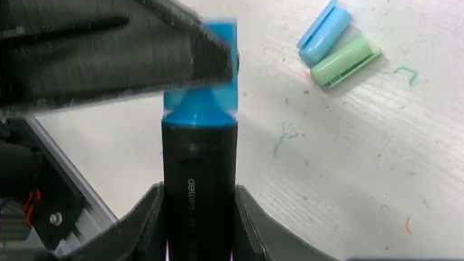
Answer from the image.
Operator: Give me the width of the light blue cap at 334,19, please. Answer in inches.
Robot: around 0.8 inches
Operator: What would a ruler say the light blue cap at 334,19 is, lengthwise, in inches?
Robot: around 1.6 inches
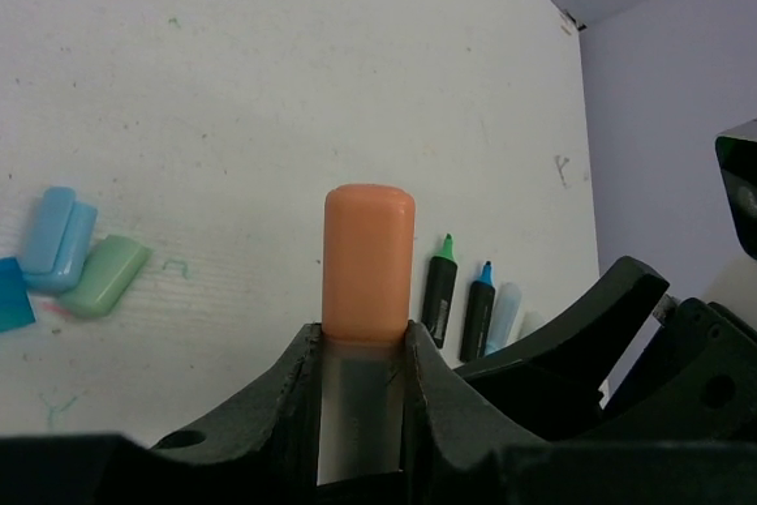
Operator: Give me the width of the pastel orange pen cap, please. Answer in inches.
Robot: around 0.9 inches
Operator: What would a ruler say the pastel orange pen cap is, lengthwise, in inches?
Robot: around 1.6 inches
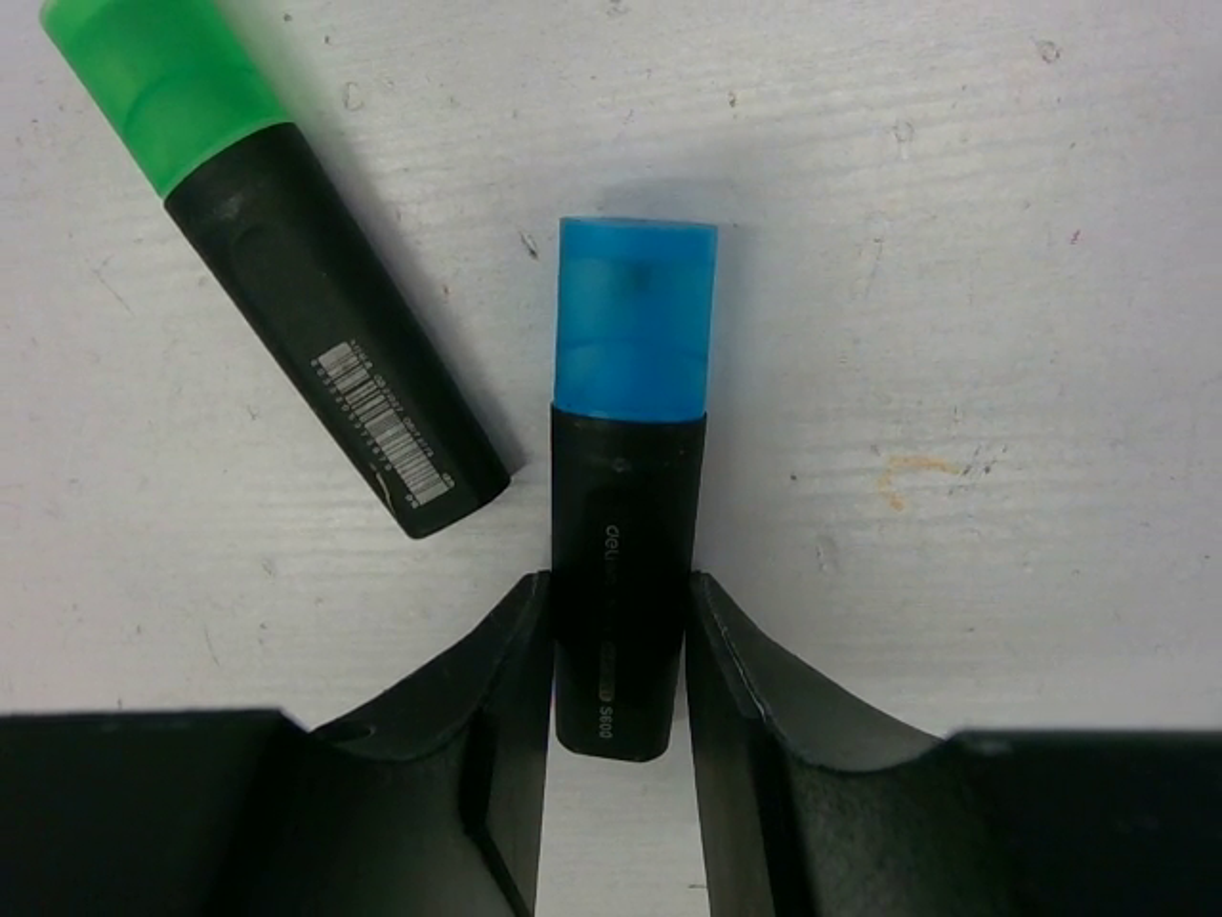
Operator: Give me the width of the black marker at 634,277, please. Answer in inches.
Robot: around 1.0 inches
